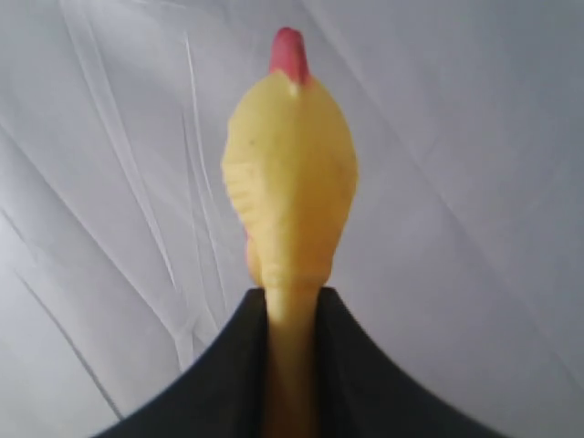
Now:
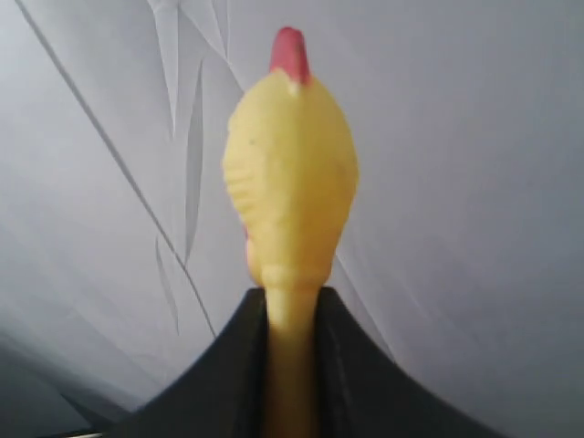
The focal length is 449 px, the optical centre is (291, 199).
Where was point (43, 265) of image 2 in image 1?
out of view
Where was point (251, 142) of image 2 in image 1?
moved
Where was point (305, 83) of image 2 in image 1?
moved
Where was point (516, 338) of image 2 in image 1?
out of view
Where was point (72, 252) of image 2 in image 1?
out of view
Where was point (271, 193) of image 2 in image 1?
moved
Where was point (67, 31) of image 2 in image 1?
[108, 366]
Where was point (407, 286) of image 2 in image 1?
out of view
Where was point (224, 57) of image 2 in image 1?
hidden
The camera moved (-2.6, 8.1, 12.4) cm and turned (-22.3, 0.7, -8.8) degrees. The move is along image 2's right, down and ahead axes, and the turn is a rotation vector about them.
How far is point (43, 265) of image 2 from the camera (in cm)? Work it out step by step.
Match in image 1: out of view, so can't triangulate
Depth by eye ≈ 48.6 cm
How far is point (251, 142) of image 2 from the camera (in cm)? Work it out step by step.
Match in image 1: it moved, so can't triangulate
Depth by eye ≈ 9.8 cm
